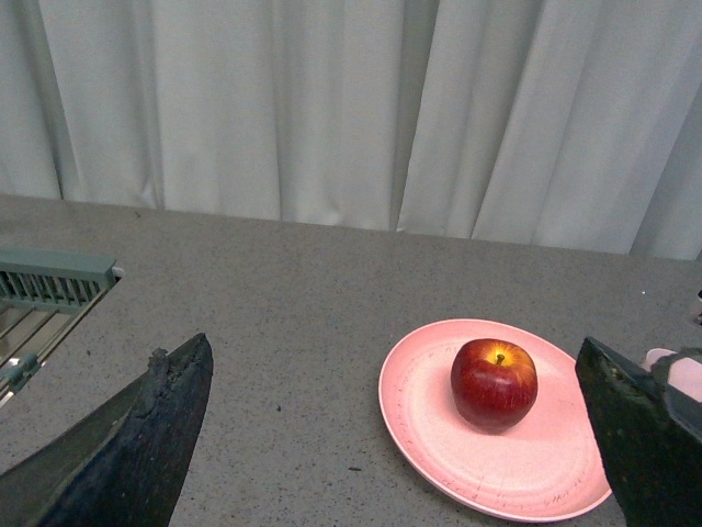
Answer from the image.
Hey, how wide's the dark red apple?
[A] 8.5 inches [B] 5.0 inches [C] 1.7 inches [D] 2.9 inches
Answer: D
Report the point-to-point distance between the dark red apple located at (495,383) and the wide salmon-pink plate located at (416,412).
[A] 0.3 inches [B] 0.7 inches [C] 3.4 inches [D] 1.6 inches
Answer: C
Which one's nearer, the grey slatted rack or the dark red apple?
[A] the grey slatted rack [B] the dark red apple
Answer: B
